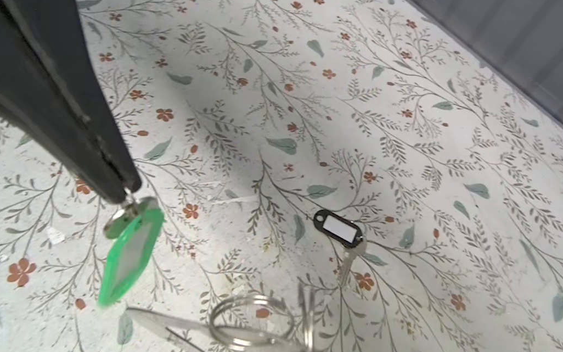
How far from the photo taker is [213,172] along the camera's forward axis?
0.354 metres

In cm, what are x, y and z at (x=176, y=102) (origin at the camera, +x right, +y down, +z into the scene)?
(-10.7, -7.1, 38.9)

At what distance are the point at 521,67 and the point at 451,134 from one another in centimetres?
21.3

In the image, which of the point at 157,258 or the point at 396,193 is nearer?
the point at 157,258

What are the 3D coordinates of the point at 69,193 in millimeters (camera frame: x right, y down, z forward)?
(-173, 13, 321)

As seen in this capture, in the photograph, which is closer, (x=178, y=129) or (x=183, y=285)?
(x=183, y=285)

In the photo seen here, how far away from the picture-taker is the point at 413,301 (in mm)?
323

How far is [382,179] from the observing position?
386 mm

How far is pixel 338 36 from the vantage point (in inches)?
19.58

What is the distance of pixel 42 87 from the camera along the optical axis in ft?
0.298

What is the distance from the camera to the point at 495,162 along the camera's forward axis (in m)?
0.430

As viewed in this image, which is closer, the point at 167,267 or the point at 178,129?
the point at 167,267

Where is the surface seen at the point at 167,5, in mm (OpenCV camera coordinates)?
(-139, -197, 463)

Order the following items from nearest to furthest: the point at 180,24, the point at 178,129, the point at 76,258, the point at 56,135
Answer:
the point at 56,135 → the point at 76,258 → the point at 178,129 → the point at 180,24

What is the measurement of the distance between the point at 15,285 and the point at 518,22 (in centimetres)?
64.9

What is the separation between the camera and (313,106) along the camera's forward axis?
0.421m

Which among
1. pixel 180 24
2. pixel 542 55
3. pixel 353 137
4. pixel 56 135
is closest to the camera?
pixel 56 135

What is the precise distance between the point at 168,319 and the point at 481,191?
0.343 metres

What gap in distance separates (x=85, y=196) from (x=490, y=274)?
37.6 cm

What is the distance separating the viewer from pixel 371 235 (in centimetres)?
35.0

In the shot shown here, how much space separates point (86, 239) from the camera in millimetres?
304

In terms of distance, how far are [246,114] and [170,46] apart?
0.119 meters

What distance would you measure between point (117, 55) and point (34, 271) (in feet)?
0.725
